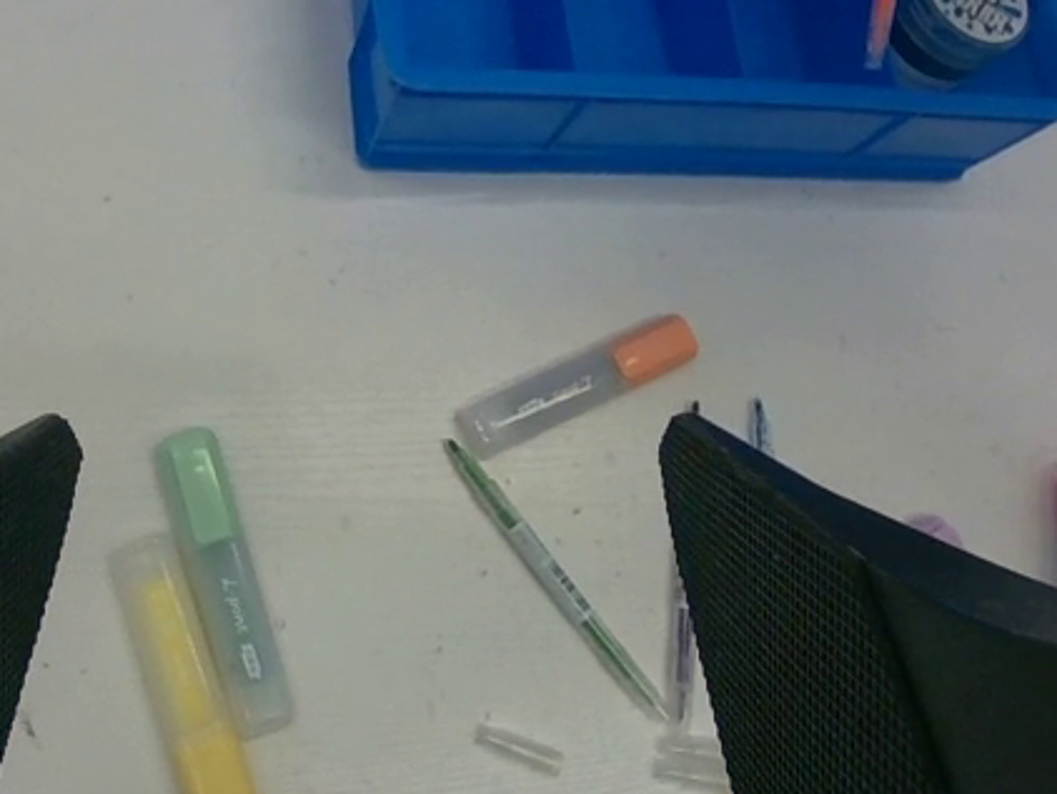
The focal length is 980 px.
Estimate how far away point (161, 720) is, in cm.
36.0
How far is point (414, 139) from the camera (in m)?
0.425
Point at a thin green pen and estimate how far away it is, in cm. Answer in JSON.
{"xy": [542, 567], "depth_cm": 40.5}
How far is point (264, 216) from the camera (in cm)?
42.7
